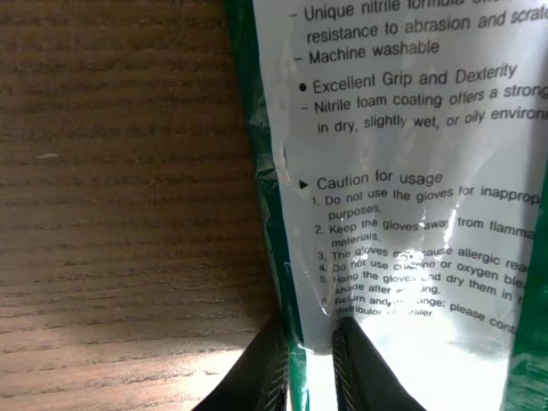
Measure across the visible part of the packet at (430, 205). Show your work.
Actual size ≈ 6.6 cm
Endpoints: (260, 205), (544, 205)
Size in pixels = 544 - 260 = 284 px
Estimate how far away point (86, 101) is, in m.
0.07
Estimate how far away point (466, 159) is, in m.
0.08
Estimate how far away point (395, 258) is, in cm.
9.0
